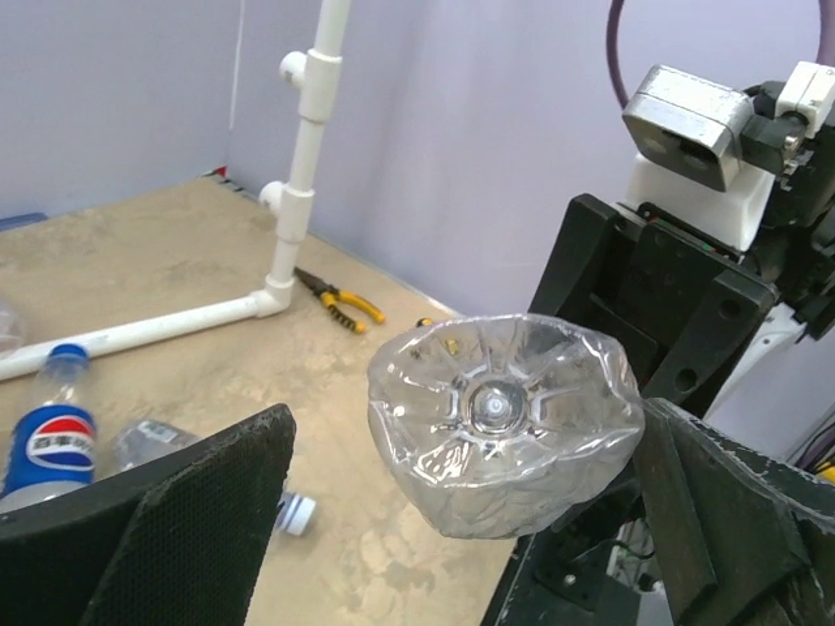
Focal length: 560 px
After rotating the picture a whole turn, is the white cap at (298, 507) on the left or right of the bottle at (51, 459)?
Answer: right
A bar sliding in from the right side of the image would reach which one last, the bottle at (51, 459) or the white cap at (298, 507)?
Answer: the bottle
